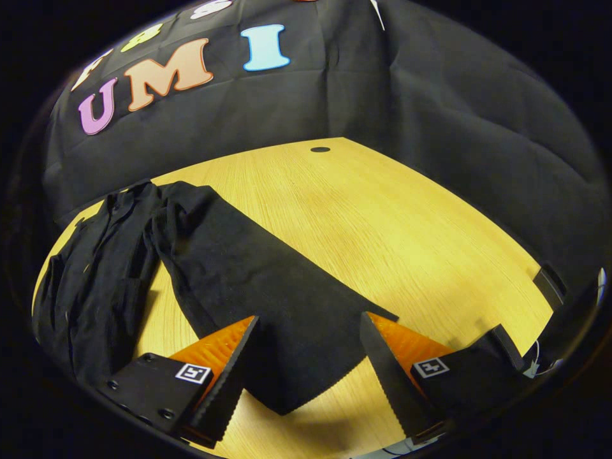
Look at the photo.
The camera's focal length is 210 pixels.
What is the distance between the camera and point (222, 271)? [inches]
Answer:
7.8
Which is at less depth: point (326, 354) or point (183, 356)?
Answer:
point (183, 356)
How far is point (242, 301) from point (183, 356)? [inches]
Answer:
3.8
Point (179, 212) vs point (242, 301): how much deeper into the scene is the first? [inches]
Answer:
3.3
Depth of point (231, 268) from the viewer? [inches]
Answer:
7.9
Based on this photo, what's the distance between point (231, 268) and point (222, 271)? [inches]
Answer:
0.4
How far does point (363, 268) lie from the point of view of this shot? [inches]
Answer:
7.9
